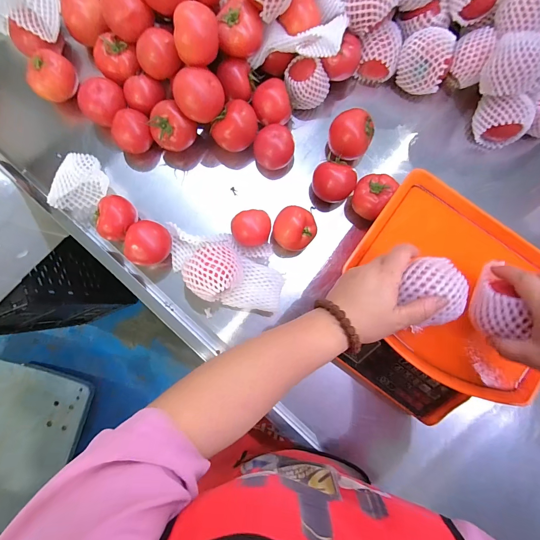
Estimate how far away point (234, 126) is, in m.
0.458
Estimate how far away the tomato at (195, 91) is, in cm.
45.1
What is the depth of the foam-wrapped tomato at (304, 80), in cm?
50.8
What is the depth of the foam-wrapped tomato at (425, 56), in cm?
49.7
